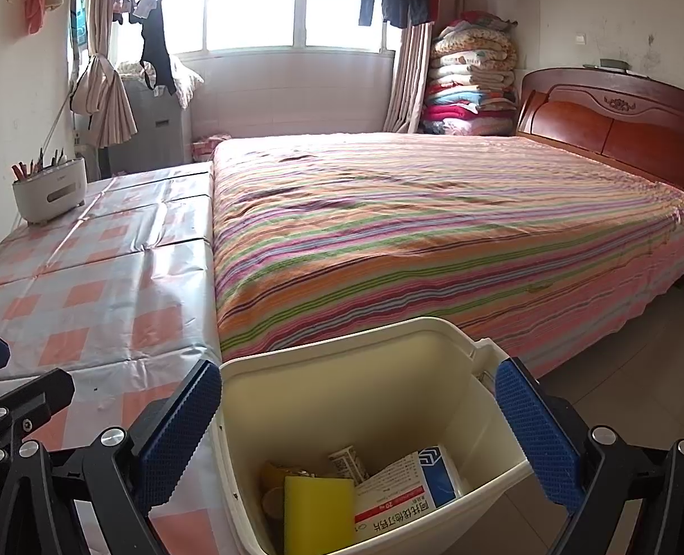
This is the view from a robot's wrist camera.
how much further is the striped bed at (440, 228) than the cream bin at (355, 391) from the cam 20.5 cm.
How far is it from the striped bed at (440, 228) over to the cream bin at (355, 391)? 30.2 cm.
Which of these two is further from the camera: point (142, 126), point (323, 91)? Point (323, 91).
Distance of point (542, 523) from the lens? 46.6 cm.
